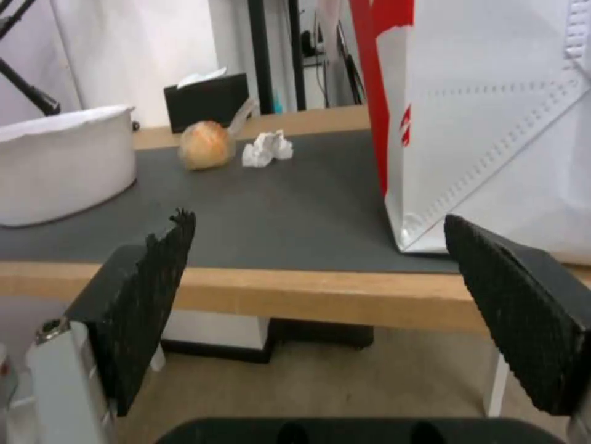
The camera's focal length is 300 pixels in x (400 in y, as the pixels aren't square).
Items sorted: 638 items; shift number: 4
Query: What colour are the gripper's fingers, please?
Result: Black
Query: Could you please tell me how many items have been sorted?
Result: A total of 638 items have been sorted.
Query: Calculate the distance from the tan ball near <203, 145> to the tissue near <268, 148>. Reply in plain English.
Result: The straight-line distance between the tan ball near <203, 145> and the tissue near <268, 148> is 11.1 cm.
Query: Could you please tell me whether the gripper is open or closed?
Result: The gripper is open, with its two fingers spread well apart.
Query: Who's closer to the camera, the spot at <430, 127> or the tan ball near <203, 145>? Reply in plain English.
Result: Out of the spot at <430, 127> and the tan ball near <203, 145>, closest to the camera is the spot at <430, 127>.
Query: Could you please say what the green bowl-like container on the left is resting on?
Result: The container on the left is actually white rather than green, and it is resting on the dark grey surface of the table.
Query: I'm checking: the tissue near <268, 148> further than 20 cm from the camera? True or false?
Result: true
